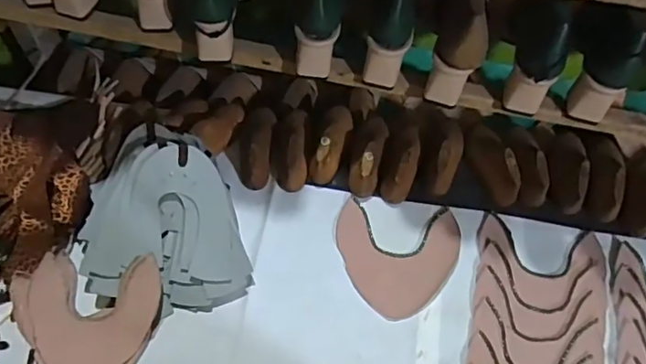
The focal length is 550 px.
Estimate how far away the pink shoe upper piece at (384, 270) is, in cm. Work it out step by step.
Edges: (336, 246), (460, 246)
Physical size ≈ 16.6 cm
Size in pixels = 460 - 336 = 124 px
Depth = focal length · physical size / size in pixels = 550 · 16.6 / 124 = 73.6 cm
